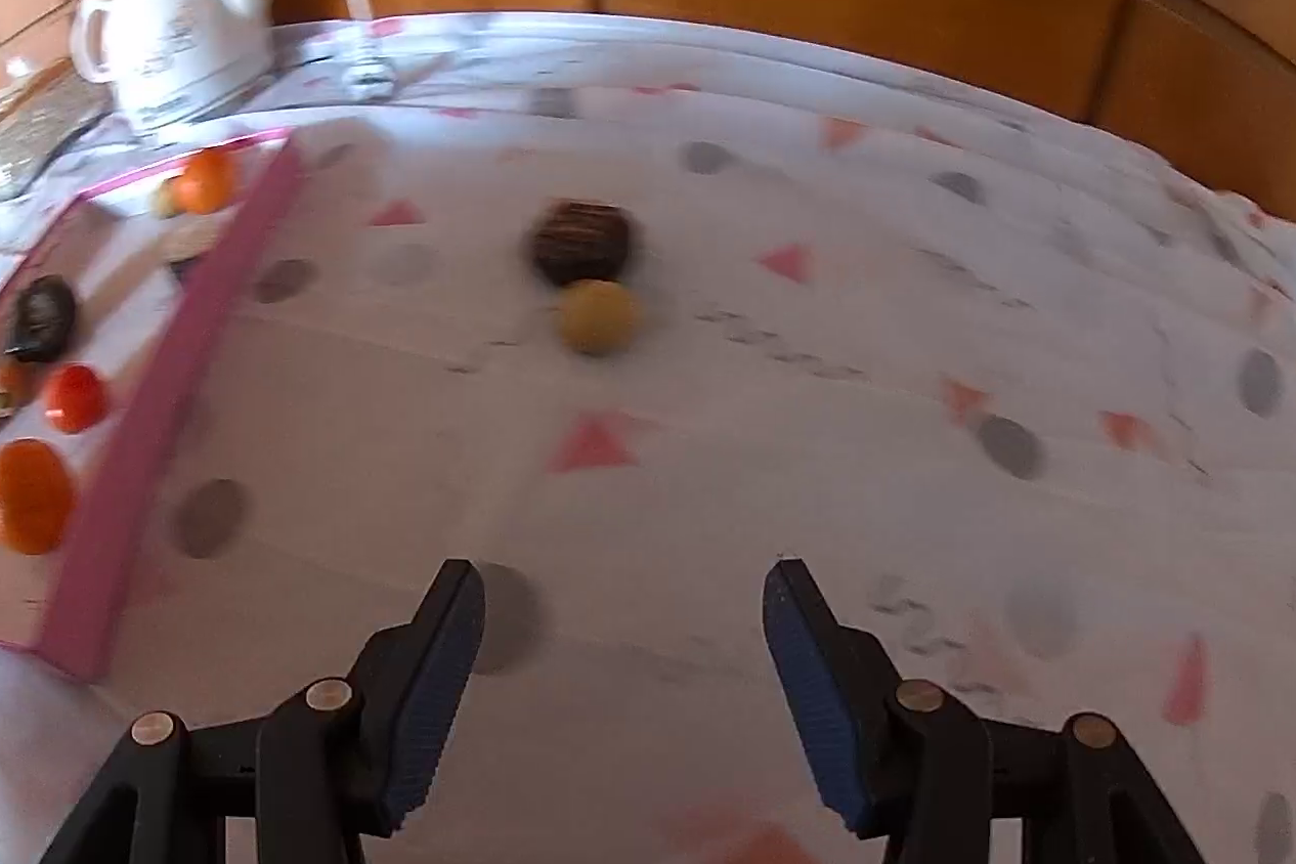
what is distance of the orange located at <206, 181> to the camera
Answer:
27.4cm
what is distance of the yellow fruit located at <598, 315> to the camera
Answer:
21.6cm
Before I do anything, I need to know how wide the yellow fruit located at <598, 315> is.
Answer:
2.8cm
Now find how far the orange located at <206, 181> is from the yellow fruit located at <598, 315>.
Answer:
24.4cm
